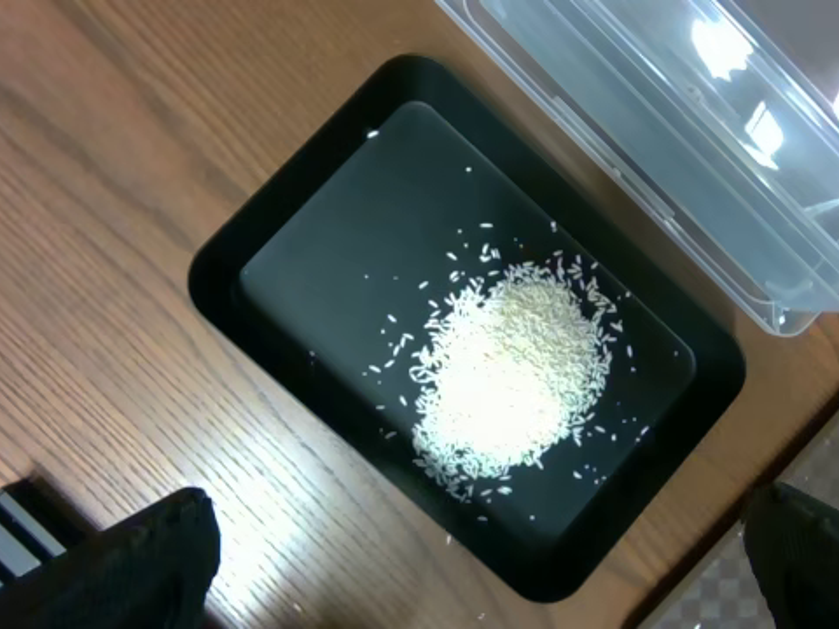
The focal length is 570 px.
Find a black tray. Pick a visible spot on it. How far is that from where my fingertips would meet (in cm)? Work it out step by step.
Where the fingertips would meet: at (472, 516), depth ~ 9.5 cm
Black tray: at (413, 172), depth ~ 34.8 cm
Forward = object depth - fingertip depth = 34.8 - 9.5 = 25.3 cm
Right of the fingertips ~ -3.9 cm
Down from the fingertips ~ -12.2 cm
Total distance = sqrt(forward**2 + right**2 + down**2) = sqrt(25.3**2 + (-3.9)**2 + (-12.2)**2) = 28.4 cm
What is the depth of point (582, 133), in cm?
35.9
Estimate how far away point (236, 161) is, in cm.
33.9
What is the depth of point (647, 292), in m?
0.36
